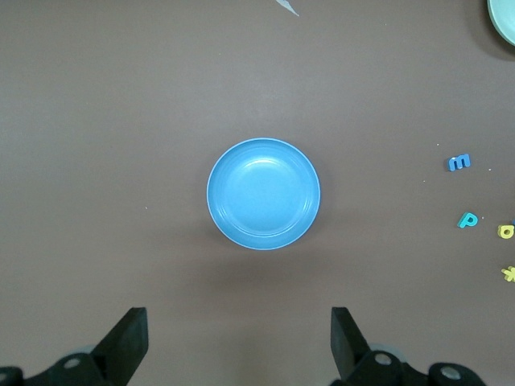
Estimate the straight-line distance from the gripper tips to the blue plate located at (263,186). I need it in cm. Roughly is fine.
~40 cm
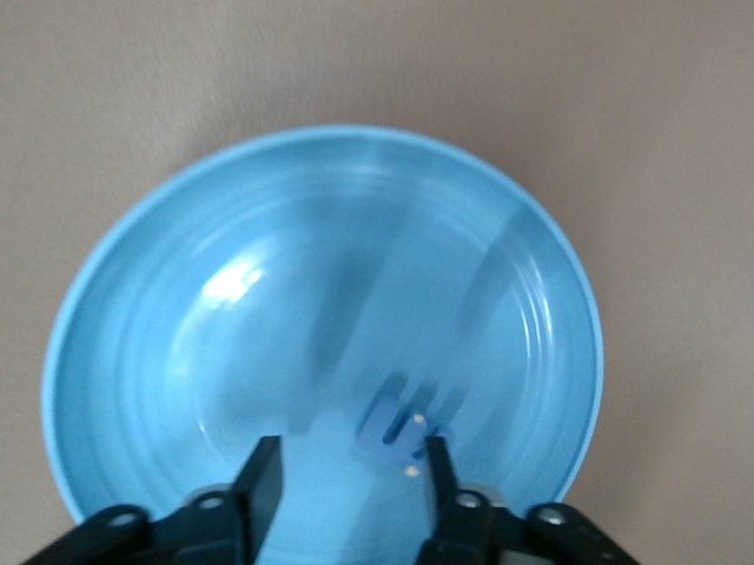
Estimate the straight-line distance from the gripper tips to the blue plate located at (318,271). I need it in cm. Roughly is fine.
~7 cm
